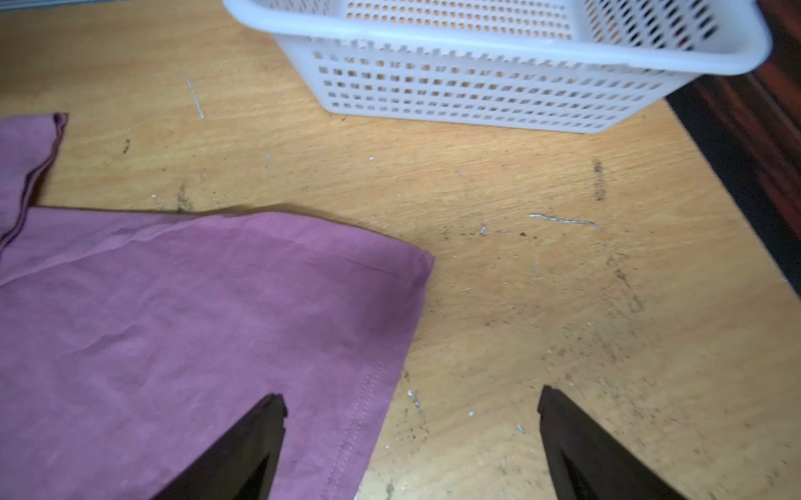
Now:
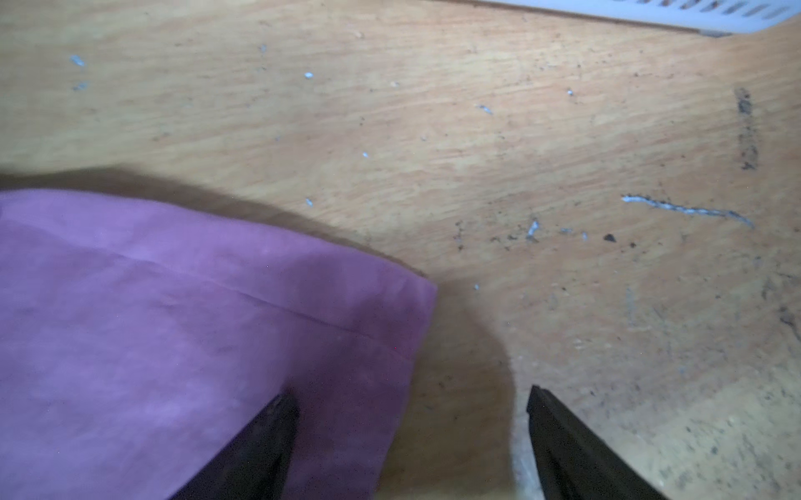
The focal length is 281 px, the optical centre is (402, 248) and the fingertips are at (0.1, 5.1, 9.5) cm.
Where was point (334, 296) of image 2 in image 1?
[388, 260]
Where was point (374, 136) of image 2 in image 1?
[403, 186]
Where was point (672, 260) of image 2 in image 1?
[557, 245]
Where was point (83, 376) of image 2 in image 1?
[275, 293]
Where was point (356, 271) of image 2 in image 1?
[398, 249]
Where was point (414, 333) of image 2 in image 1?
[425, 277]
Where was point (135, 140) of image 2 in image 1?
[293, 189]
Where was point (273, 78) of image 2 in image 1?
[355, 160]
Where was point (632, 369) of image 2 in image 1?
[535, 297]
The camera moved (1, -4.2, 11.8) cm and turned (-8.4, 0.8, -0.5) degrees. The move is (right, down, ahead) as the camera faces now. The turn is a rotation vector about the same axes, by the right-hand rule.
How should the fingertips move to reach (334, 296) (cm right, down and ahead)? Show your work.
Same point in image 1: (388, 260)
Lens distortion: small
Without the rotation = (388, 260) rotated by (8.4, -0.8, 0.5) degrees = (384, 219)
Parallax in y = 219 − 296 = -77 px
Pixels from centre = 219 − 248 = -29 px
Depth = (focal length × move down − pixels from centre × move ahead) ÷ parallax = (281 × (-4.2) − (-29) × 11.8) ÷ (-77) = (-1180.2 − (-342.2)) ÷ (-77) = -838 ÷ (-77) = 10.9 cm
Right of the camera ≈ -2.7 cm
Down from the camera ≈ 1.7 cm
From the fingertips = (right, down, depth) − fingertips = (-2.7, 1.7, 10.9) − (0.1, 5.1, 9.5) = (-2.8, -3.4, 1.4) cm
Between the fingers? no
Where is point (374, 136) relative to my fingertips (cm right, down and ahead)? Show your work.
Same point in image 1: (403, 186)
Lens distortion: small
Without the rotation = (403, 186) rotated by (8.4, -0.8, 0.5) degrees = (400, 141)
Parallax in x = 400 − 374 = 26 px
Pixels from centre = 400 − 402 = -2 px
Depth = (focal length × move right − pixels from centre × move ahead) ÷ parallax = (281 × 1 − (-2) × 11.8) ÷ 26 = (281 − (-23.6)) ÷ 26 = 304.6 ÷ 26 = 11.7 cm
Right of the camera ≈ -1.2 cm
Down from the camera ≈ -4.4 cm
From the fingertips = (right, down, depth) − fingertips = (-1.2, -4.4, 11.7) − (0.1, 5.1, 9.5) = (-1.3, -9.5, 2.2) cm
Between the fingers? no
